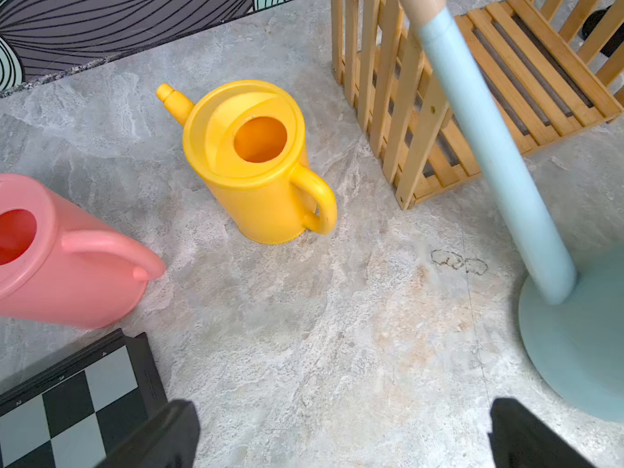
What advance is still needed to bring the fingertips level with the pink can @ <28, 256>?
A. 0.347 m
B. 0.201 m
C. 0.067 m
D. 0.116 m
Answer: D
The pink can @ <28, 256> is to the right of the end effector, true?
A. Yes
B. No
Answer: B
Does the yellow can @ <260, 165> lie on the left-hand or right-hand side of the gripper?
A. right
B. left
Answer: B
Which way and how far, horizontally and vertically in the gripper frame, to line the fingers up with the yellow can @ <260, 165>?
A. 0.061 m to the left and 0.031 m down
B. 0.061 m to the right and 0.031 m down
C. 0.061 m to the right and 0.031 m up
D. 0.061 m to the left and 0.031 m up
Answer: D
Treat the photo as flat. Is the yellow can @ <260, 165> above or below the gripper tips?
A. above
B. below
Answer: A
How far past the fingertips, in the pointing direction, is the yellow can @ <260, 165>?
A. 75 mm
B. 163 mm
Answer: B
